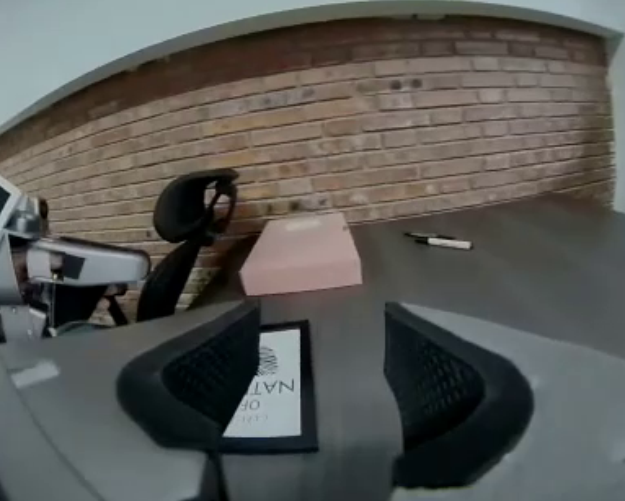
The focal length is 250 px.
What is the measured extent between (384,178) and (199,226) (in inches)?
21.95

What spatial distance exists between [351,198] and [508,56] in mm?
771

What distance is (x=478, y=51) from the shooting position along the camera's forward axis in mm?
546

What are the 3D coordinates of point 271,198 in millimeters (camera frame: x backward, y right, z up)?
(-797, -136, 168)

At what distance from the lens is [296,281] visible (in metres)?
0.498

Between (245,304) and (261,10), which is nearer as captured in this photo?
(245,304)

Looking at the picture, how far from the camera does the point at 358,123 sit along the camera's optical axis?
681mm

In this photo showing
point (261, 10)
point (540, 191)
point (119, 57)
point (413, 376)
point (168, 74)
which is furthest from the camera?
point (540, 191)

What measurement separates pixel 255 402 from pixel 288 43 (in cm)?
86.5

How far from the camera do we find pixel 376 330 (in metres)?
0.379

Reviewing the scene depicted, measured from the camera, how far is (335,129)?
0.695 m

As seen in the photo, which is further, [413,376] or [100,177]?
[100,177]

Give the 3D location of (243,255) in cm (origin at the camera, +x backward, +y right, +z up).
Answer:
(-71.2, -19.6, -1.8)

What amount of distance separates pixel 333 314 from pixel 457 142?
67.6 centimetres

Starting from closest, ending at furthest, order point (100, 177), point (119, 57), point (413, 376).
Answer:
point (413, 376) → point (119, 57) → point (100, 177)

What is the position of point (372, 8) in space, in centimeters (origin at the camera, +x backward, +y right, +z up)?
(-46.2, 16.9, 65.4)

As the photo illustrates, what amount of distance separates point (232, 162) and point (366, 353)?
0.682m

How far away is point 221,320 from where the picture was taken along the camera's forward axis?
85mm

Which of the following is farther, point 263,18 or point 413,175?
point 413,175

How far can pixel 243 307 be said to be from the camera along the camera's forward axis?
0.326 ft

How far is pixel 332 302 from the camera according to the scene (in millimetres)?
460

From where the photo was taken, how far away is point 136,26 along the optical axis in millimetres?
466

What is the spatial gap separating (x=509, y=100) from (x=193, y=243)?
1.058 m
